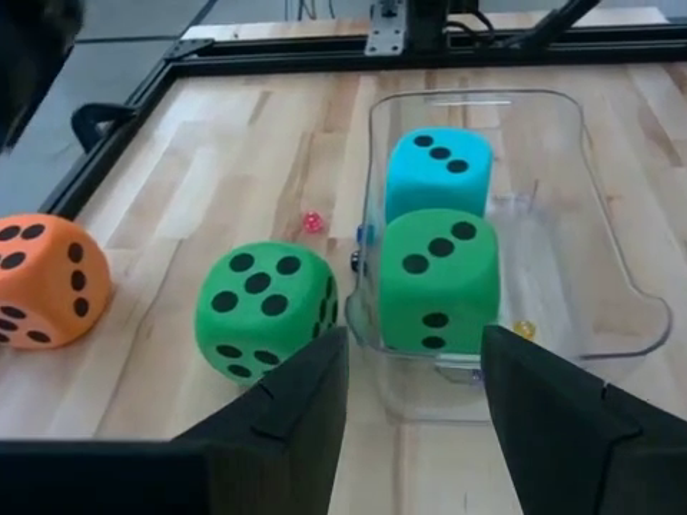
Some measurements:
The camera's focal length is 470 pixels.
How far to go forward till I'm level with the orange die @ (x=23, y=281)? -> 7.9 inches
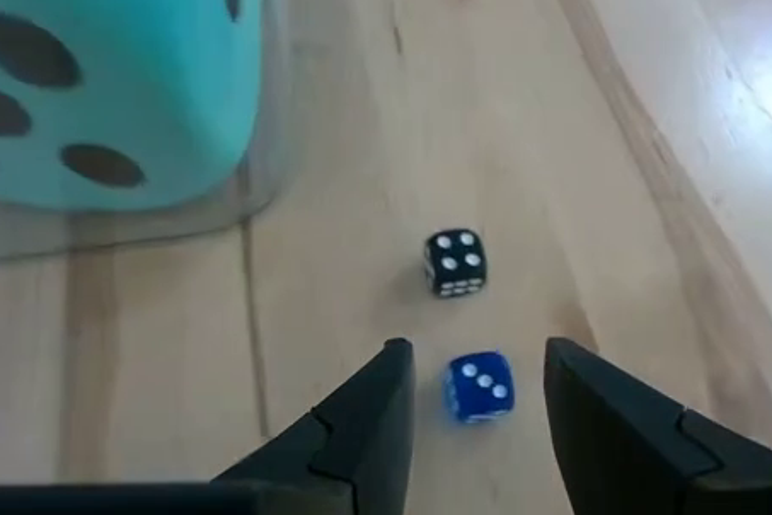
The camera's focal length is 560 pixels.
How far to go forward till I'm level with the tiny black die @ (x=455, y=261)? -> 1.4 inches
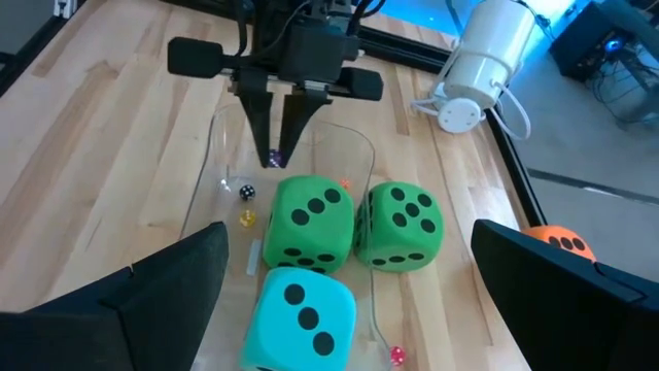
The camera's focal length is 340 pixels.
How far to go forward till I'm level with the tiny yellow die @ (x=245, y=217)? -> 9.9 inches
